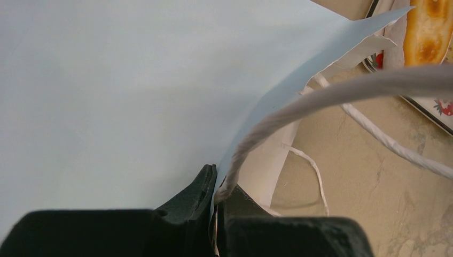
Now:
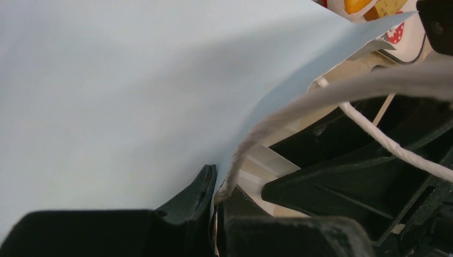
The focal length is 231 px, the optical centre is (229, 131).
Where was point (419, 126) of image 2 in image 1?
moved
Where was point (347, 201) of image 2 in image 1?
moved
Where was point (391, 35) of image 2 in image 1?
[445, 107]
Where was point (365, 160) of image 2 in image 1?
moved
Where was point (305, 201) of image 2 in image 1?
moved
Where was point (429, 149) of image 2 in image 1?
moved
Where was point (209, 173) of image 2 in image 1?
on the gripper
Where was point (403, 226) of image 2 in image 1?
out of view
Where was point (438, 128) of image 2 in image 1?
moved
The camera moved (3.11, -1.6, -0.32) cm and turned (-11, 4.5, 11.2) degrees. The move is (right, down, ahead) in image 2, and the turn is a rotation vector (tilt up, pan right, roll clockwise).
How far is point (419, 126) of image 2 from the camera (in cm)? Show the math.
Match in image 1: it moved, so can't triangulate
Estimated depth ≈ 12.0 cm
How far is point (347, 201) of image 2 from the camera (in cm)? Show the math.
Match in image 1: it moved, so can't triangulate
Estimated depth ≈ 14.5 cm
